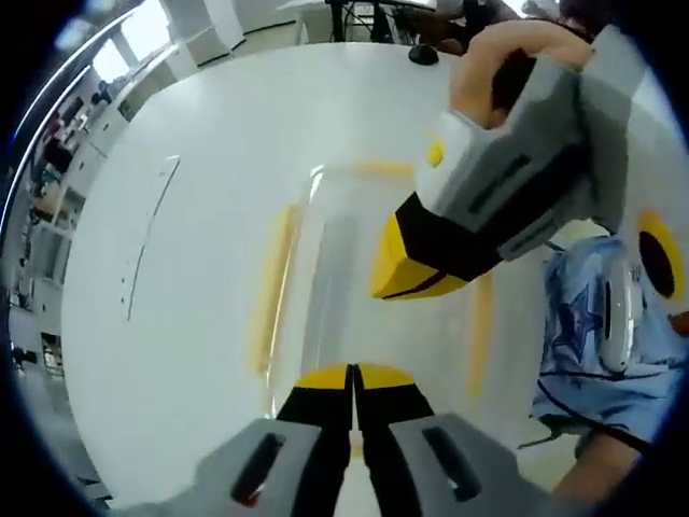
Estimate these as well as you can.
1. What's the z-distance of the white bench at 215,140 from the camera (m)?
0.297 m
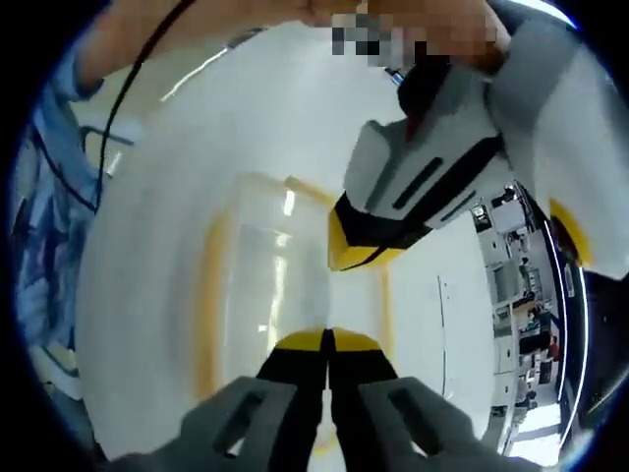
2. What's the z-distance of the lid at 280,280 from the camera (m)?
0.204 m
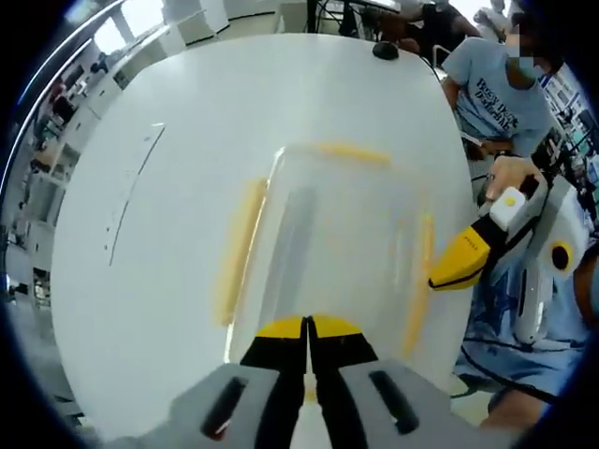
3. What's the z-distance of the white table at 234,94 from the camera (m)?
0.297 m
